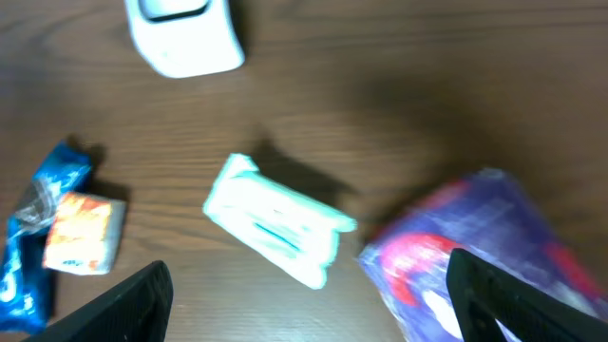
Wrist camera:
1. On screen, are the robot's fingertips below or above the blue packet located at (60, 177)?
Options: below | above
below
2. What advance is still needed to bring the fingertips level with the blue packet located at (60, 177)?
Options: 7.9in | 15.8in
7.9in
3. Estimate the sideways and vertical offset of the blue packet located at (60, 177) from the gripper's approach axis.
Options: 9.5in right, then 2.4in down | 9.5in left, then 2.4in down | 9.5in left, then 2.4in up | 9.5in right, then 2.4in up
9.5in left, then 2.4in down
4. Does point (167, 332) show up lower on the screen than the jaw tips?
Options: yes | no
yes
